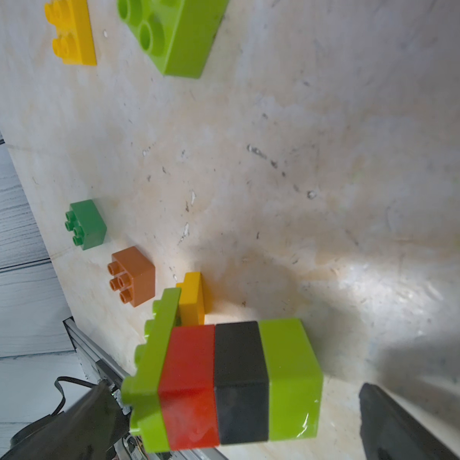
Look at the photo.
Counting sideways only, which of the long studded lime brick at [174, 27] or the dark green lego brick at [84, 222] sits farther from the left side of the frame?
the long studded lime brick
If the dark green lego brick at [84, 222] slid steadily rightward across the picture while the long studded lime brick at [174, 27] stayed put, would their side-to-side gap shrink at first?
yes
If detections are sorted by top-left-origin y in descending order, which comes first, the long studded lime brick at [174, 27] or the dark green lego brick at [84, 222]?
the dark green lego brick
